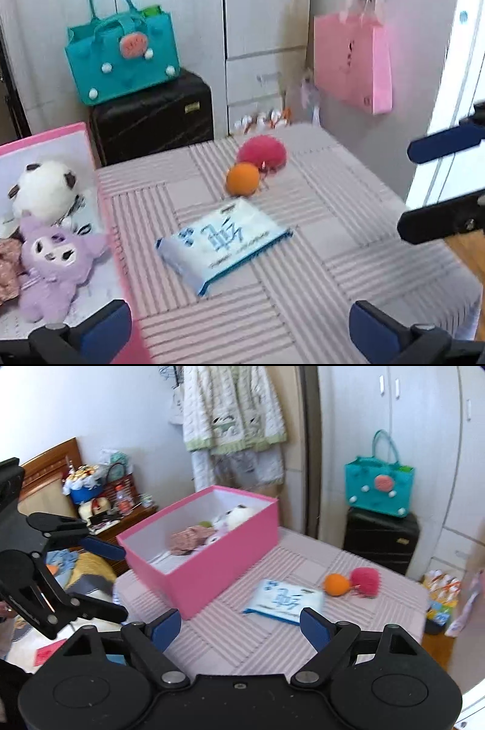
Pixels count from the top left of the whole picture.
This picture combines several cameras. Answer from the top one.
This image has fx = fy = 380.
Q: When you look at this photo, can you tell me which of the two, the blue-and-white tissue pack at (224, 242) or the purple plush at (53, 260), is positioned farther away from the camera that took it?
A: The blue-and-white tissue pack
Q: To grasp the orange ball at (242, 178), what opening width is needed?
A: Roughly 4.5 cm
